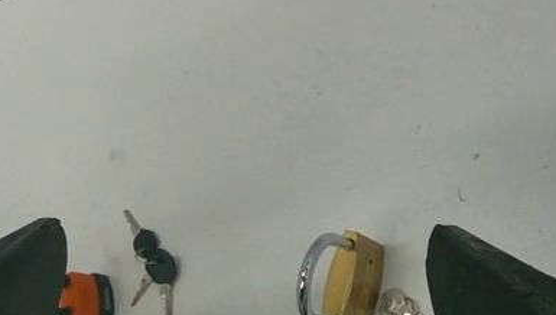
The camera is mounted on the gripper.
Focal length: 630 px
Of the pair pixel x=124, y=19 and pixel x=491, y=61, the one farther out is pixel x=124, y=19.
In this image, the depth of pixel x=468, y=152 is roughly forty-two centimetres.
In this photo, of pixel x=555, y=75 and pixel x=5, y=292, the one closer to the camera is pixel x=5, y=292.
